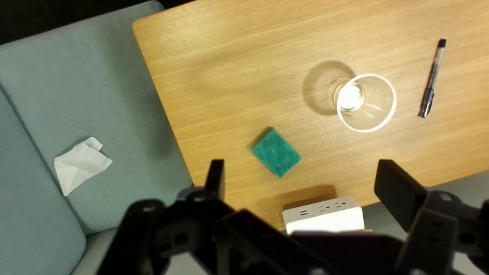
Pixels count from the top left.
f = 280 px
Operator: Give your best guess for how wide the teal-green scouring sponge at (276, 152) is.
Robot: 6.4 cm.
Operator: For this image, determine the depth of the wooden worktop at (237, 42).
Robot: 48.9 cm.
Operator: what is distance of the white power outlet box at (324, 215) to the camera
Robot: 51.9 cm.
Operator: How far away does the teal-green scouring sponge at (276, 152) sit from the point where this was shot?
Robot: 53.9 cm.
